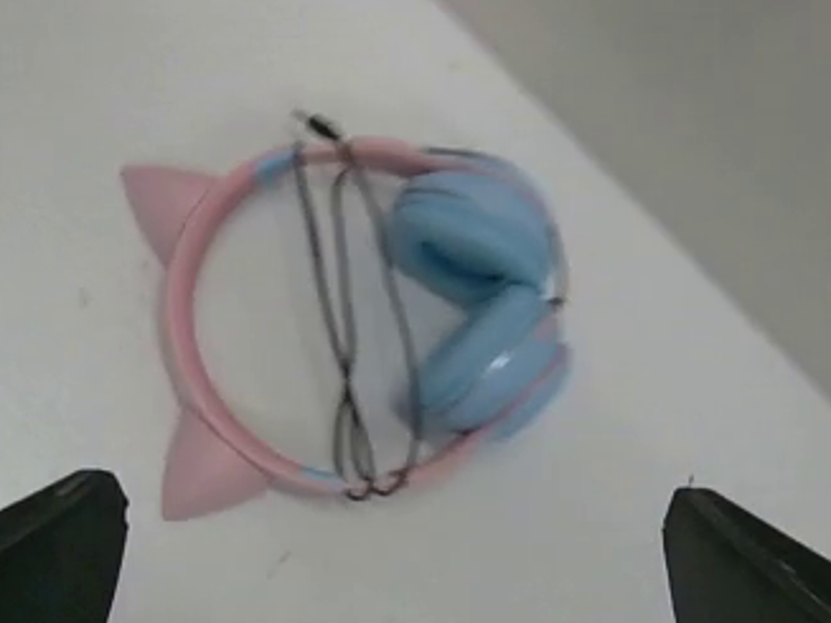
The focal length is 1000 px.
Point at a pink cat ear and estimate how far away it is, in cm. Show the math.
Pixel: (166, 194)
Edge pixels: (122, 180), (187, 219)
Span in pixels = √((187 - 122)² + (219 - 180)²) = 76 px
Physical span ≈ 3.5 cm
Depth = focal length · physical span / span in pixels = 1000 · 3.5 / 76 = 46.1 cm
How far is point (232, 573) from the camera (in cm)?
46.0
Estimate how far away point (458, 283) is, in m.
0.520
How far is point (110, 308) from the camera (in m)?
0.458
